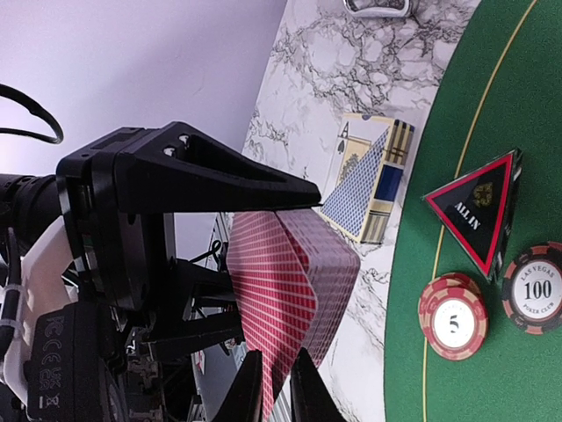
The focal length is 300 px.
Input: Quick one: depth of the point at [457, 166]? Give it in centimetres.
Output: Around 15.5 cm
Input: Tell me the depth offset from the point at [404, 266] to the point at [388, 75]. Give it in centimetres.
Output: Around 3.0 cm
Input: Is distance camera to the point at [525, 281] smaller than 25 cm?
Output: Yes
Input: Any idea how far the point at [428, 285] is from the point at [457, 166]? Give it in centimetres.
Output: Around 7.2 cm
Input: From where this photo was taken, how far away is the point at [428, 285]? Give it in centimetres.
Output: Around 15.8 cm
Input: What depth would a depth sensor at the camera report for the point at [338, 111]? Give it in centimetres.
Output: Around 28.3 cm
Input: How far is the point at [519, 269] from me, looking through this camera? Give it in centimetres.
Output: Around 10.6 cm
